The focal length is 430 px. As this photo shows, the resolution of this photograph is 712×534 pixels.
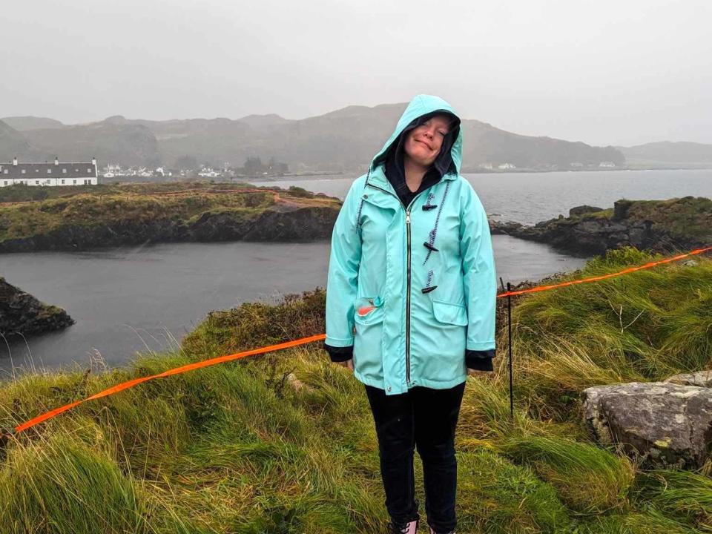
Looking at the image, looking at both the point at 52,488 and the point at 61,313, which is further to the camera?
the point at 61,313

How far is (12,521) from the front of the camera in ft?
6.54

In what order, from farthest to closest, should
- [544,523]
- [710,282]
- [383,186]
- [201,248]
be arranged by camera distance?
[201,248] → [710,282] → [544,523] → [383,186]

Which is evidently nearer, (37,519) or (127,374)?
(37,519)

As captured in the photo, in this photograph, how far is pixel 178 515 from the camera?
6.97ft

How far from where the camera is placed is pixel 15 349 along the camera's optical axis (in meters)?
12.3

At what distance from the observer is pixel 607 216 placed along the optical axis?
89.9 feet

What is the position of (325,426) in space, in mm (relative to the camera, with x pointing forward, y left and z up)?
(3475, 246, -1272)

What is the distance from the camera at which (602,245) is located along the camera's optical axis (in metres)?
25.8

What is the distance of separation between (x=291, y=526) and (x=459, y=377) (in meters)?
1.13

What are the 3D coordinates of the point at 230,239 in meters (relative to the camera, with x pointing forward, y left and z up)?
(32.84, 9.50, 2.05)

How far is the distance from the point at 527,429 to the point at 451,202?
2.17 meters

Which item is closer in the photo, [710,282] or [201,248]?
[710,282]

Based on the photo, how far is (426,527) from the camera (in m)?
2.31

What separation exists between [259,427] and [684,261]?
757 cm

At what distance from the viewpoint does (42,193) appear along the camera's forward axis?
48438 millimetres

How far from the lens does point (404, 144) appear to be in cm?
198

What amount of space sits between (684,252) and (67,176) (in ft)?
281

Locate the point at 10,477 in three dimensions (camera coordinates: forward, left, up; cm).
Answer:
(217, 172, -105)

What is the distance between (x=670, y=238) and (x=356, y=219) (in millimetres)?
24489

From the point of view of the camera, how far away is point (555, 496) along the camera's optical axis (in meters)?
2.46

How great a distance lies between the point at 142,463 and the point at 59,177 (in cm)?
8616

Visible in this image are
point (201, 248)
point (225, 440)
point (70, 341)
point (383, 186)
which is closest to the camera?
point (383, 186)
